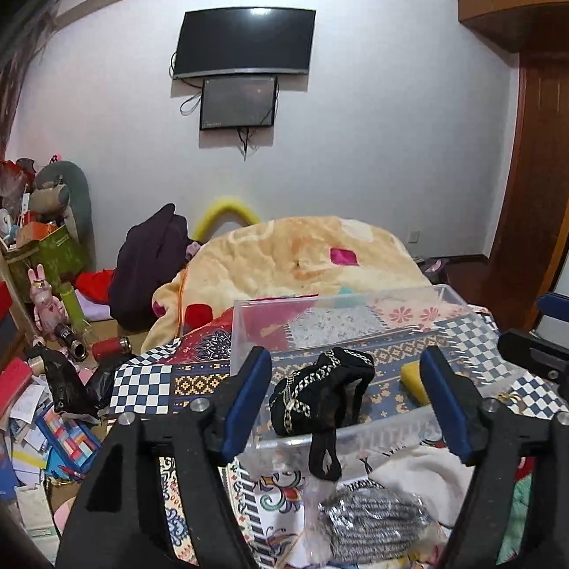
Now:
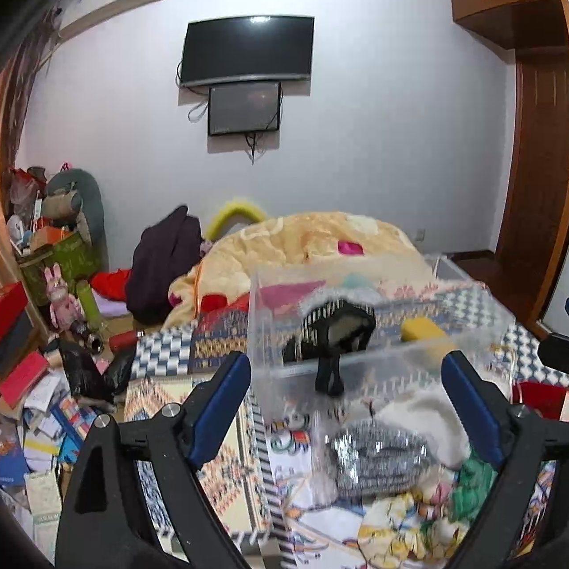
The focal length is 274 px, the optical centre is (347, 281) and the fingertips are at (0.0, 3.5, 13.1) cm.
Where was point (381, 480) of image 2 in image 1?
[378, 547]
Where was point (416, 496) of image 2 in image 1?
[412, 557]
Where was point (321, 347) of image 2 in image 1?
[314, 421]
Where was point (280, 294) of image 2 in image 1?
[267, 314]
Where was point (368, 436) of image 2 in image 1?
[365, 506]
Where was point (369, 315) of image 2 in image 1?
[368, 366]
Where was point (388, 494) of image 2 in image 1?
[385, 559]
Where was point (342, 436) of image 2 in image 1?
[336, 503]
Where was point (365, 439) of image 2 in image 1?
[361, 509]
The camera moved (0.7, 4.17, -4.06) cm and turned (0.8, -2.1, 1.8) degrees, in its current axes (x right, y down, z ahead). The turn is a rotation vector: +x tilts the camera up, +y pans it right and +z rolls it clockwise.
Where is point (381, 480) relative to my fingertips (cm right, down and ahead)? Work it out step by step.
Same point in image 1: (378, 547)
Lens distortion: too large to triangulate
Depth ≈ 15.3 cm
Right of the camera ≈ 2.4 cm
Down from the camera ≈ 14.0 cm
From the fingertips = (right, down, depth) − fingertips = (2.4, 14.0, 15.3) − (0.0, 3.5, 13.1) = (2.4, 10.5, 2.2) cm
Between the fingers? no
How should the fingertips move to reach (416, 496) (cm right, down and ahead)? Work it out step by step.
Same point in image 1: (412, 557)
Lens distortion: too large to triangulate
Depth ≈ 15.4 cm
Right of the camera ≈ 5.2 cm
Down from the camera ≈ 16.3 cm
From the fingertips = (right, down, depth) − fingertips = (5.2, 16.3, 15.4) − (0.0, 3.5, 13.1) = (5.2, 12.8, 2.3) cm
Between the fingers? no
